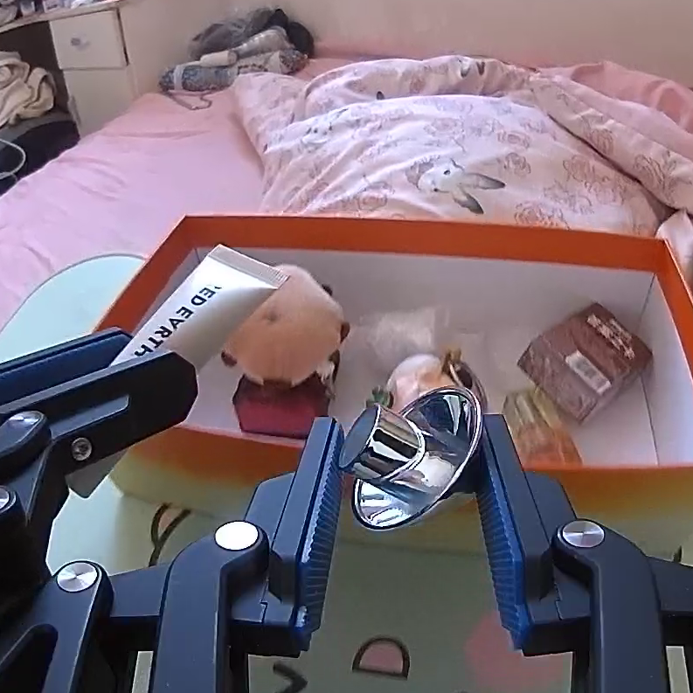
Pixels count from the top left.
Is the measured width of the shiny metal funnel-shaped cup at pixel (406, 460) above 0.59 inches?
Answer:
Yes
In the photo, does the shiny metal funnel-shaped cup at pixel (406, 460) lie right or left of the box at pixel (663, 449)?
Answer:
left
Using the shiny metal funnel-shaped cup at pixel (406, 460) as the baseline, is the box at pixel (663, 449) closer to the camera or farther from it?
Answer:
farther
